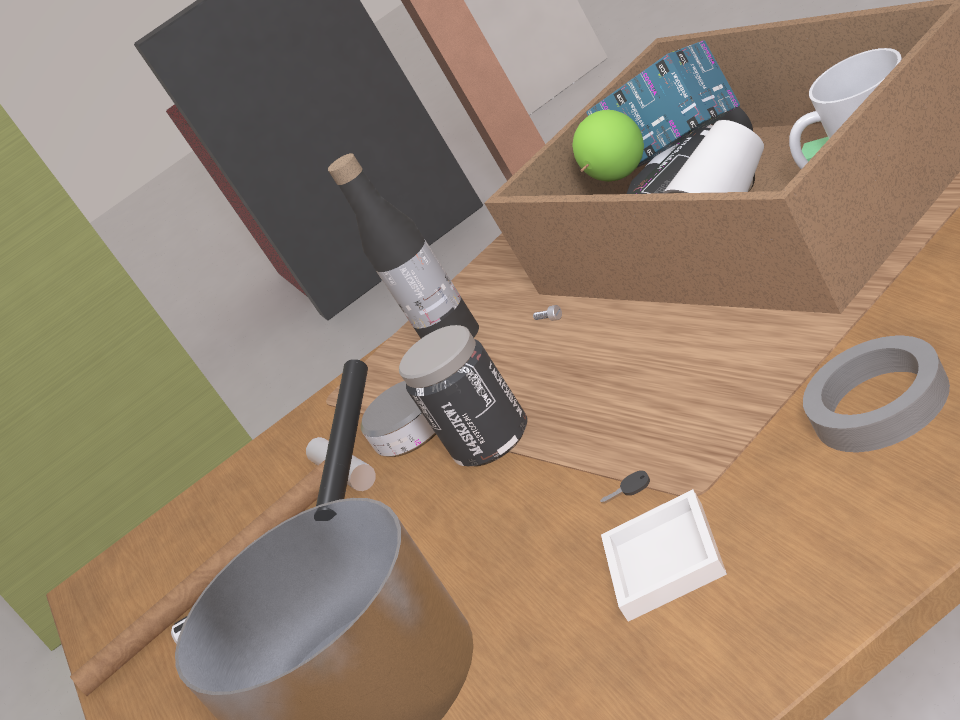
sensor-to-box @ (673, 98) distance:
1.47 m
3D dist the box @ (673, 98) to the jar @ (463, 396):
0.39 m
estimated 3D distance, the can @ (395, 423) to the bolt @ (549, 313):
0.20 m
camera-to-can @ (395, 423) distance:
1.43 m
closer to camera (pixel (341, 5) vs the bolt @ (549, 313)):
the bolt @ (549, 313)
